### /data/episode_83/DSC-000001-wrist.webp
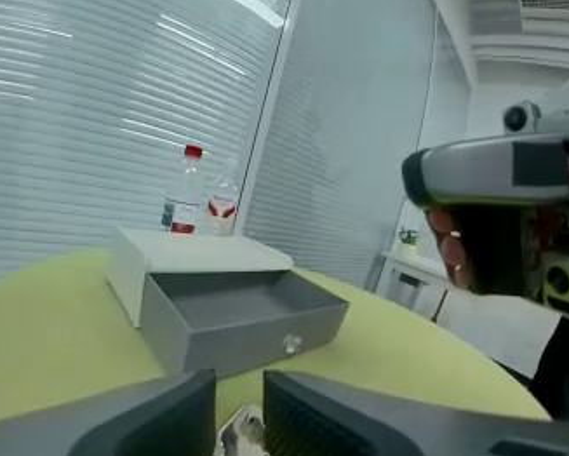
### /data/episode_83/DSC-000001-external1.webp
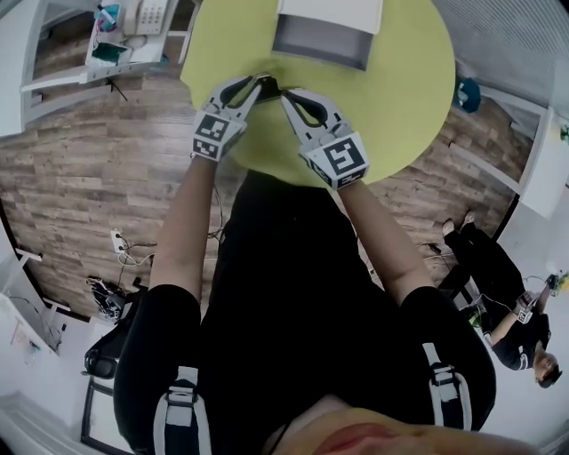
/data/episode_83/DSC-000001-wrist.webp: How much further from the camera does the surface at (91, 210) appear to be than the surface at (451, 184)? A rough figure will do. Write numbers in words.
thirty-eight centimetres
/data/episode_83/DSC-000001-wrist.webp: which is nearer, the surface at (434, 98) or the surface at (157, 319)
the surface at (157, 319)
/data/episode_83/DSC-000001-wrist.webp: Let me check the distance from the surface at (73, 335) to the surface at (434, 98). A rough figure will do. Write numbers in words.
one hundred ninety-nine centimetres
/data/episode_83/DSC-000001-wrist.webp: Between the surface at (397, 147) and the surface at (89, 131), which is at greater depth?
the surface at (397, 147)
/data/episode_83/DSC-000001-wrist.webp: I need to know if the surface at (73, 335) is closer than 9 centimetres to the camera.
no
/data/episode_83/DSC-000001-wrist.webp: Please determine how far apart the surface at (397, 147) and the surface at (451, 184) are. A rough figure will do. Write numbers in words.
one hundred thirty-six centimetres
